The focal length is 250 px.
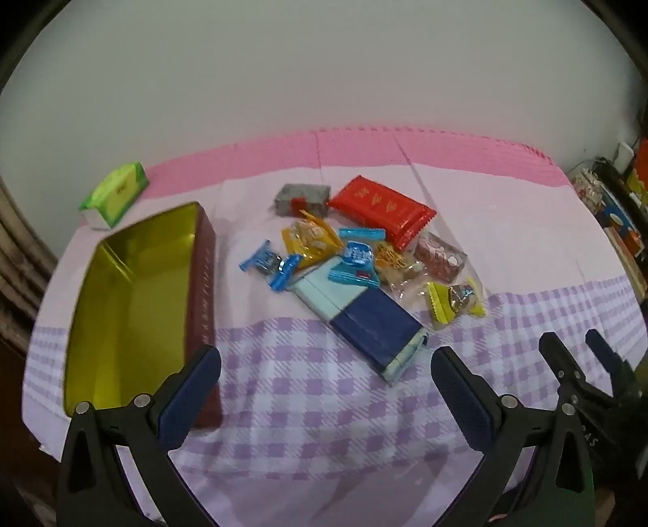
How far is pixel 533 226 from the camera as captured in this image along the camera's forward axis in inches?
13.02

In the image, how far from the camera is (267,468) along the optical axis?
0.153 metres

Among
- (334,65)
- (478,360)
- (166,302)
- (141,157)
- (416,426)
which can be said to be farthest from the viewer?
(141,157)

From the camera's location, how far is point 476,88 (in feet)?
1.157

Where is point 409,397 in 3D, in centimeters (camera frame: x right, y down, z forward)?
(7.4, 10.7, 18.9)

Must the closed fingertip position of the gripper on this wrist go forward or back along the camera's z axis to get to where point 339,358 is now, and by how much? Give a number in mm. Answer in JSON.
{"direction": "forward", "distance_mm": 83}

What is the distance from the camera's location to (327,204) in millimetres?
332

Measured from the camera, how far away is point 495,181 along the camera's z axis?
43.2 cm

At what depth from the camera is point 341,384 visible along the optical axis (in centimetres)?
19.9

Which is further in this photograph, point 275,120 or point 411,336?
point 275,120

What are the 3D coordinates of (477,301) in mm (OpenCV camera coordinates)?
(169, 30, 238)

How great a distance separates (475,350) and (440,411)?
7.4 cm

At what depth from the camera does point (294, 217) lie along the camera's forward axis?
371 mm

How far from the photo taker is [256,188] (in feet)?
1.488

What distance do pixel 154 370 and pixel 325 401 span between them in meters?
0.189

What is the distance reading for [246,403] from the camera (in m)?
0.195

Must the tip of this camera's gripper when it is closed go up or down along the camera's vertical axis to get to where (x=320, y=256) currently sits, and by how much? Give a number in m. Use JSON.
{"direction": "up", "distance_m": 0.055}

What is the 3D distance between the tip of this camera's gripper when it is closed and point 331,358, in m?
0.094

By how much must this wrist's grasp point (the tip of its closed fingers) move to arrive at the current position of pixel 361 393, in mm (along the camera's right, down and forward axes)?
(32, 66, 64)

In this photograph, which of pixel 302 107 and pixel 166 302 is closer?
pixel 166 302

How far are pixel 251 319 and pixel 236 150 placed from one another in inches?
14.42

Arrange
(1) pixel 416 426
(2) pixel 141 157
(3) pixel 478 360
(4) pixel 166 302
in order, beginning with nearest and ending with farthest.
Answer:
1. (1) pixel 416 426
2. (3) pixel 478 360
3. (4) pixel 166 302
4. (2) pixel 141 157

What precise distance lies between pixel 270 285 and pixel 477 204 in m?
0.378

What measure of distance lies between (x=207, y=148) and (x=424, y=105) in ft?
1.497

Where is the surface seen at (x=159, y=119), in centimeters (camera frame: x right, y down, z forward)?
(-33.5, -31.5, 35.0)

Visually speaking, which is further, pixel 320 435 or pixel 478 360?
pixel 478 360

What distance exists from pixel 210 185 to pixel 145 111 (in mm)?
239
